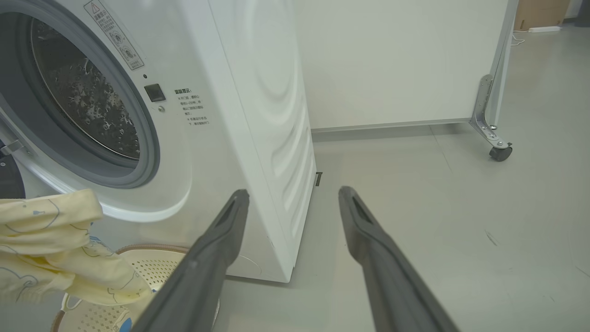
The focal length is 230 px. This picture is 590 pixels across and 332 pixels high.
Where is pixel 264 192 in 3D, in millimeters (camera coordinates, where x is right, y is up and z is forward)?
(-51, -47, 382)

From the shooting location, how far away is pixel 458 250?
0.51m

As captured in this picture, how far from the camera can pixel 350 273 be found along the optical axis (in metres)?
0.52

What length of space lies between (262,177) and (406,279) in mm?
324

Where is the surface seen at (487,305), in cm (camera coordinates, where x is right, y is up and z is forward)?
(37.2, -27.2, 41.4)

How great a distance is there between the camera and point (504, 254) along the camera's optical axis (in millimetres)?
480

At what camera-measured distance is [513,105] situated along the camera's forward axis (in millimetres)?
928

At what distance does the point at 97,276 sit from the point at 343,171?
2.283ft

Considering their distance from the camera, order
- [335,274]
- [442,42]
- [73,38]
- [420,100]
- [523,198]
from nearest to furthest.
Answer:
[73,38] < [335,274] < [523,198] < [442,42] < [420,100]

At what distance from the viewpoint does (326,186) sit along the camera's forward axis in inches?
30.24

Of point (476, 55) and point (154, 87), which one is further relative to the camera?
point (476, 55)

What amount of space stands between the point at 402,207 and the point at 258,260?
0.43m

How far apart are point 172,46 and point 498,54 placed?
0.86 metres

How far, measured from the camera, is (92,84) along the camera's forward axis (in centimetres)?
42.6

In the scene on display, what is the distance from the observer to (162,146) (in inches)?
13.72

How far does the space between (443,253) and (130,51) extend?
0.69 meters

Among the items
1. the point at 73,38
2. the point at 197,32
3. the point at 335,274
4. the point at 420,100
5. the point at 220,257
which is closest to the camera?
the point at 220,257

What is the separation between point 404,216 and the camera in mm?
613

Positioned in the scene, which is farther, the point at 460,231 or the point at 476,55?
the point at 476,55

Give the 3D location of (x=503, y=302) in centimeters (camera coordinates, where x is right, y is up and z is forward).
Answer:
(40.4, -26.7, 41.1)

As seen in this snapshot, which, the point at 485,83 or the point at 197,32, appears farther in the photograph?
the point at 485,83

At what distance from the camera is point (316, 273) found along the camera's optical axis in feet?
1.76

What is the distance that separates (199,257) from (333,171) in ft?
2.54
